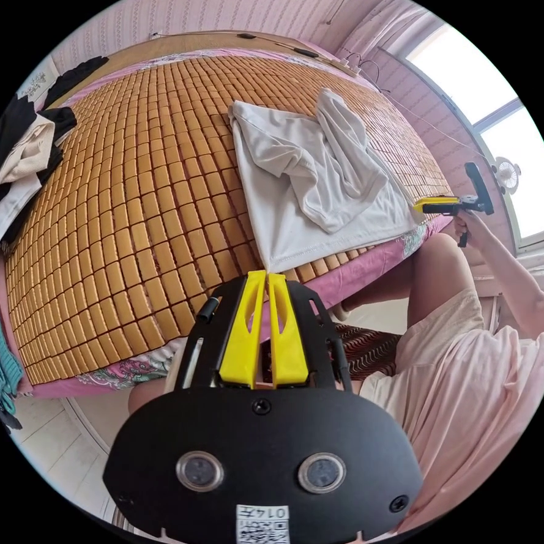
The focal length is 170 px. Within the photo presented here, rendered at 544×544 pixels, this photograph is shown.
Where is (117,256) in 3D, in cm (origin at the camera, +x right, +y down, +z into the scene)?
(-20.8, -2.1, 17.6)

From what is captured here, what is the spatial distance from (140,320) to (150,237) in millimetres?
112

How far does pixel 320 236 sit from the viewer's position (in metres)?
0.263

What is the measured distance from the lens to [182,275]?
0.202 m

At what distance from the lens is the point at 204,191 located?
226 millimetres

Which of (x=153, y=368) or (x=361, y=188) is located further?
(x=361, y=188)

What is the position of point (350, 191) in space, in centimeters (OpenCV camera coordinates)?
(15.7, -15.7, 29.9)

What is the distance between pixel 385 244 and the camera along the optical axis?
1.046 ft

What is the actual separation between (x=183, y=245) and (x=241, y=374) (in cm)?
19.6

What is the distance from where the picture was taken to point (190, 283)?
204mm

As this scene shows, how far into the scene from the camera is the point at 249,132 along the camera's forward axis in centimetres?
26.0

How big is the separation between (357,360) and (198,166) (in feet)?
1.798

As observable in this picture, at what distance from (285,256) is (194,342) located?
0.185 m

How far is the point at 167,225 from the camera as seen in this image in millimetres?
205

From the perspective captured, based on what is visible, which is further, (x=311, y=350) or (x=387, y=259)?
(x=387, y=259)

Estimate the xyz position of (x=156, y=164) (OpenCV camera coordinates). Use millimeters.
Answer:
(-184, -172, 207)

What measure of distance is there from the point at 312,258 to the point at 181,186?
0.735 ft

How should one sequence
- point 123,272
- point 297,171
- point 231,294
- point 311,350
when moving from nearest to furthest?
1. point 311,350
2. point 231,294
3. point 123,272
4. point 297,171

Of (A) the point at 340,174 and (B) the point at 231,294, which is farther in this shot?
(A) the point at 340,174

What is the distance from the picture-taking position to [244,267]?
0.750ft

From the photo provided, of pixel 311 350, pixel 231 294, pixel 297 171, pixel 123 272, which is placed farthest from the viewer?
pixel 297 171

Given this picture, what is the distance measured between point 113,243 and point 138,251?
0.045 m

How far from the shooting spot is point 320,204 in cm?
27.1
